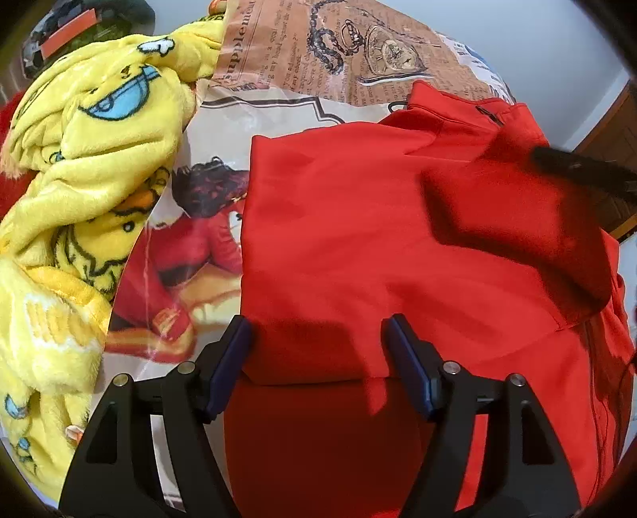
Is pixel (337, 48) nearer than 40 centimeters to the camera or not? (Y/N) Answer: Y
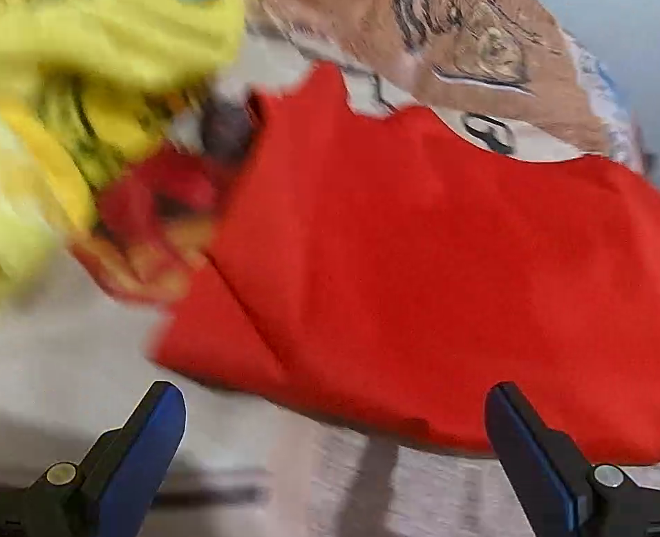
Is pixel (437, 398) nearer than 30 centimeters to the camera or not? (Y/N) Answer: Y
